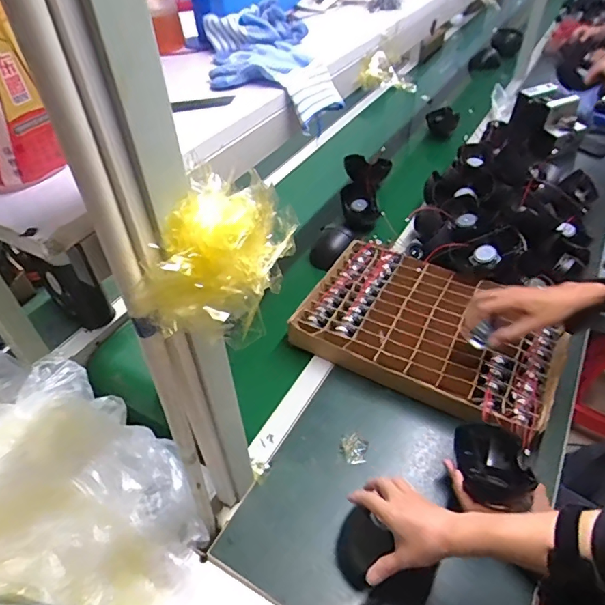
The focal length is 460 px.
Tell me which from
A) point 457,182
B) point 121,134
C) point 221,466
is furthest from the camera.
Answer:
point 457,182

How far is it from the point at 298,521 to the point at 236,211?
520 mm

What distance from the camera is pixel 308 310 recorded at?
2.958 ft

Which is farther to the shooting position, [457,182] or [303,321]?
[457,182]

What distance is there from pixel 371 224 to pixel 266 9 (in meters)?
0.627

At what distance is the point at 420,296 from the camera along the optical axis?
2.984 feet

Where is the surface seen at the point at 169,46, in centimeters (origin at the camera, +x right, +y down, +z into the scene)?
(-18.1, -34.8, 62.9)

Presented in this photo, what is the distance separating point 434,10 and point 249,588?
3.174ft

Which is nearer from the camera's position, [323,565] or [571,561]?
[571,561]

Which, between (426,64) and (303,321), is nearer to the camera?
(303,321)

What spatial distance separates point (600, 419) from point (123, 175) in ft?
5.328

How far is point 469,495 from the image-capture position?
24.19 inches

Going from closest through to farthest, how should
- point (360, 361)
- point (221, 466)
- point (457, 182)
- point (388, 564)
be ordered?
point (388, 564) → point (221, 466) → point (360, 361) → point (457, 182)

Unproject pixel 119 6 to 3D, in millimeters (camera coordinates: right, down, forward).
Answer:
(-99, -160, 250)

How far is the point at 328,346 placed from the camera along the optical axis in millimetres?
839

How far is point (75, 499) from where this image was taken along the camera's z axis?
0.616 metres

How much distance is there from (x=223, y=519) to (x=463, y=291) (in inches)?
23.91

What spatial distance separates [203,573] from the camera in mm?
613

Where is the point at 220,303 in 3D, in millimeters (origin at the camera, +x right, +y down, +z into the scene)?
(-60, 1, 337)

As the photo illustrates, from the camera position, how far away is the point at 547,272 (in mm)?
921

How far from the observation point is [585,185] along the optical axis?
118.0 centimetres

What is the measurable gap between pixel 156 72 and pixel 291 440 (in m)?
0.599

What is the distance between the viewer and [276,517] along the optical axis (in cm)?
67.6
